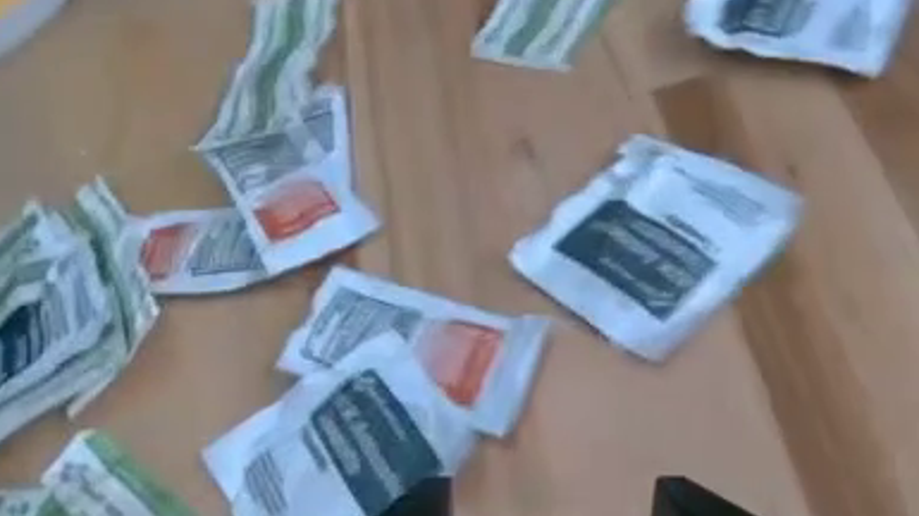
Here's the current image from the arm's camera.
Once the picture is rotated 180 degrees, which would have the larger top-origin y pixel value, the bigger white packet at pixel [366, 431] or the small white packet at pixel [652, 244]? Answer in JSON.
=> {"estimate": "the small white packet"}
If a robot misplaced the small white packet at pixel [652, 244] onto the bigger white packet at pixel [366, 431]'s location, which direction in the image fixes it, left or right? Answer in JSON.
=> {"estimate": "right"}
Suppose this photo were printed on window glass so it reads correctly from indoors. Seen from indoors, is the small white packet at pixel [652, 244] to the right or left of the bigger white packet at pixel [366, 431]? Answer in JSON.
=> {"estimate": "right"}
